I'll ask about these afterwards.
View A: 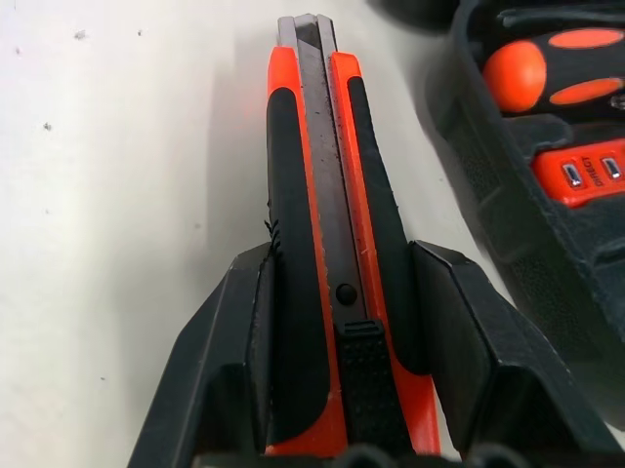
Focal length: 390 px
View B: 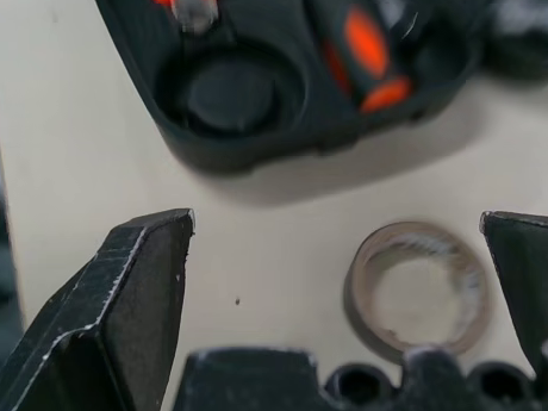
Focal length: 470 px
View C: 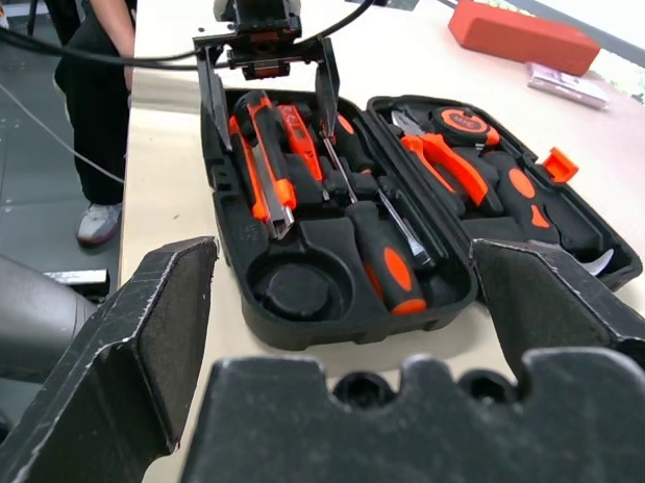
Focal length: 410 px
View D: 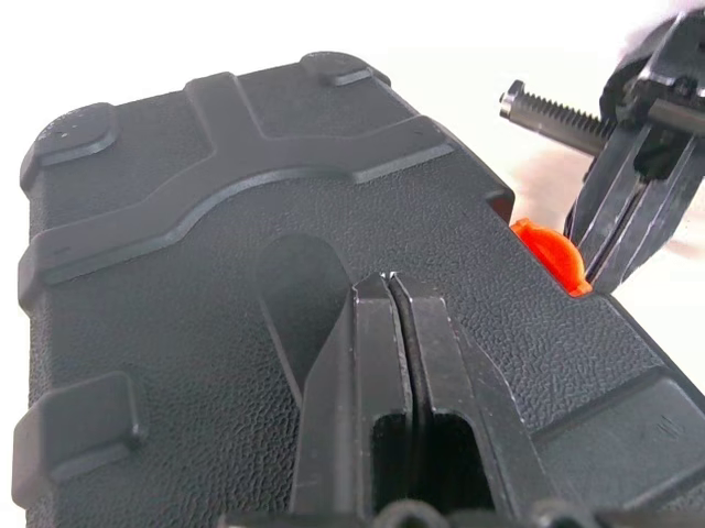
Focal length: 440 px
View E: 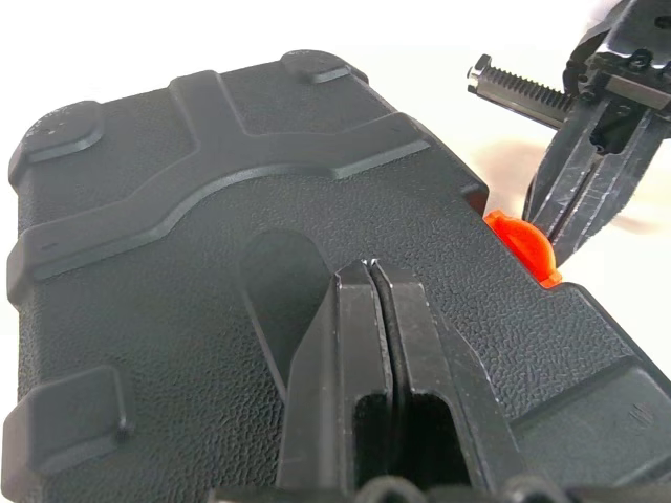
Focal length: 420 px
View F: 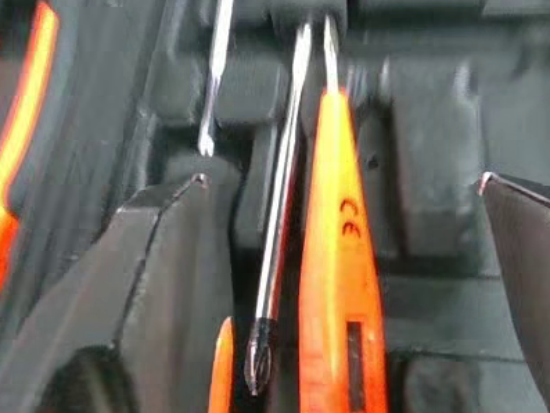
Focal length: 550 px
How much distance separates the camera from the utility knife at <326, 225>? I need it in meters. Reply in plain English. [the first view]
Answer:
The utility knife at <326, 225> is at a depth of 0.10 metres.
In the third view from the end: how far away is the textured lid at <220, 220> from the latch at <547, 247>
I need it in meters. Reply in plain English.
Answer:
The estimated distance from the textured lid at <220, 220> to the latch at <547, 247> is 0.10 metres.
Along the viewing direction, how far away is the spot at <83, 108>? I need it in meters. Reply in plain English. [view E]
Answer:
The camera sees the spot at <83, 108> at a depth of 0.16 metres.
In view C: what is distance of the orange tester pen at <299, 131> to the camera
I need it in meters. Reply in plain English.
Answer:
The distance from the camera to the orange tester pen at <299, 131> is 0.33 metres.
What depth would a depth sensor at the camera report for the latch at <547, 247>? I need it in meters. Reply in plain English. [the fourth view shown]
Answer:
The latch at <547, 247> is at a depth of 0.12 metres.
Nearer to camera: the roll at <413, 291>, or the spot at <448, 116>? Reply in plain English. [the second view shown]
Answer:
Looking at the roll at <413, 291> and the spot at <448, 116>, what sits nearer the lens is the roll at <413, 291>.
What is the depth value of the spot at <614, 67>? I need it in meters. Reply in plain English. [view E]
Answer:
In camera coordinates, the spot at <614, 67> has a depth of 0.13 metres.
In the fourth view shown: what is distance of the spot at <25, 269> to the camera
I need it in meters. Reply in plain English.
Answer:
From the lens, the spot at <25, 269> is about 0.13 metres away.
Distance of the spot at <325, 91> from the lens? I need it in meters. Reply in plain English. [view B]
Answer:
The camera is separated from the spot at <325, 91> by 0.19 metres.
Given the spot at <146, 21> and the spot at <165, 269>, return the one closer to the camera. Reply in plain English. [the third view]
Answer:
From the camera's viewpoint, the closer of the spot at <146, 21> and the spot at <165, 269> is the spot at <165, 269>.
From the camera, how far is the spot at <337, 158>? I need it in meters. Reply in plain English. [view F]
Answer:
The spot at <337, 158> lies at roughly 0.12 metres from the camera.
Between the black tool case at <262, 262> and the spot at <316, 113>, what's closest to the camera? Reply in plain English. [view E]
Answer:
Weighing the black tool case at <262, 262> against the spot at <316, 113> for camera distance, the nearer is the black tool case at <262, 262>.
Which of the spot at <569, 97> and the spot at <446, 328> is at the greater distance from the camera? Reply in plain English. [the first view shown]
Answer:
Between the spot at <446, 328> and the spot at <569, 97>, the one that lies farther from the camera is the spot at <569, 97>.
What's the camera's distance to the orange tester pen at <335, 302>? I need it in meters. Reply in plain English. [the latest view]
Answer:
Relative to the camera, the orange tester pen at <335, 302> sits at a depth of 0.11 metres.
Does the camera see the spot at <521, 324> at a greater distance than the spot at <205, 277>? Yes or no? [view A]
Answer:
No.
